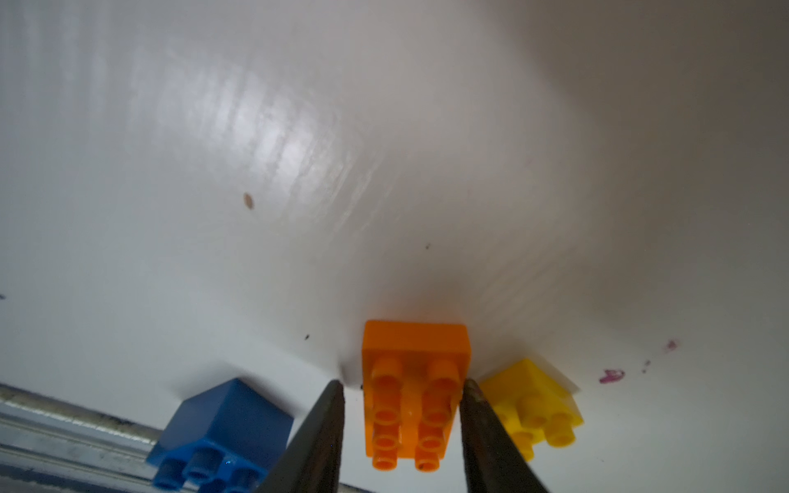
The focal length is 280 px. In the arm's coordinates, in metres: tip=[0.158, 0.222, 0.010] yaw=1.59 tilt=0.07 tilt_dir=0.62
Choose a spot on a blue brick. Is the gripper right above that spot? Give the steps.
Blue brick: at (223, 440)
Where the gripper would land: (400, 400)
Error right in the image: about -0.059 m
Error up in the image: about -0.008 m
Image right, in the arm's axes = (cos(yaw), sin(yaw)) = (cos(1.59), sin(1.59)) = (-0.019, 1.000)
Image up, in the arm's axes = (-sin(yaw), cos(yaw)) = (-1.000, -0.019)
Move = error right * image right + error up * image up = -0.059 * (-0.019, 1.000) + (-0.008) * (-1.000, -0.019) = (0.009, -0.059) m
New position = tip + move = (0.158, 0.222) + (0.009, -0.059) = (0.167, 0.163) m
Distance to move = sqrt(0.009^2 + (-0.059)^2) = 0.060 m
Lined up (within 0.02 m)? 0.060 >= 0.02, so no
